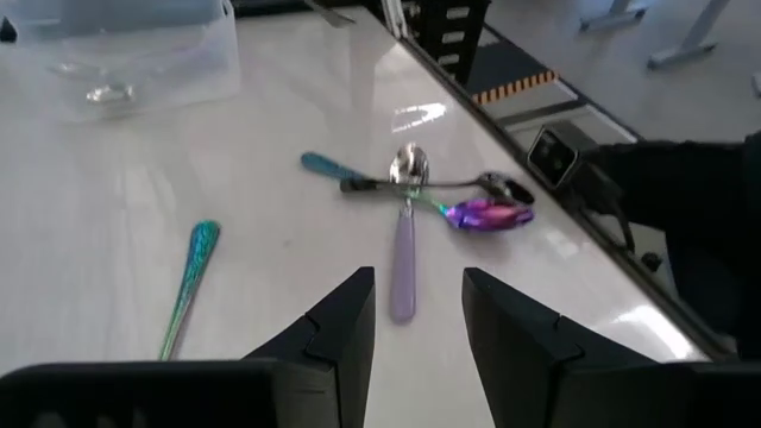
Determine whether the gripper lies to the right or left of the iridescent purple bowl @ (486,214) in image coordinates. -> Left.
Will a move to the left bring the gripper farther from the teal-handled spoon @ (327,165)? -> Nope.
Which vertical direction in the frame gets the silver spoon @ (412,167) over to the lilac-handled spoon @ (403,272)? -> Down.
Which vertical direction in the image is the lilac-handled spoon @ (403,272) from the teal-handled spoon @ (327,165)? Answer up or down. -> Down.
Does a 0.6 m forward stroke of the gripper carry the fingertips past the silver spoon @ (412,167)? -> Yep.
Given the location of the iridescent purple bowl @ (486,214), what camera-frame translation (left/right, up/down, forward/back) would bring the lilac-handled spoon @ (403,272) to it? Use meters. -> 0.067 m to the right, 0.044 m up and 0.017 m forward.
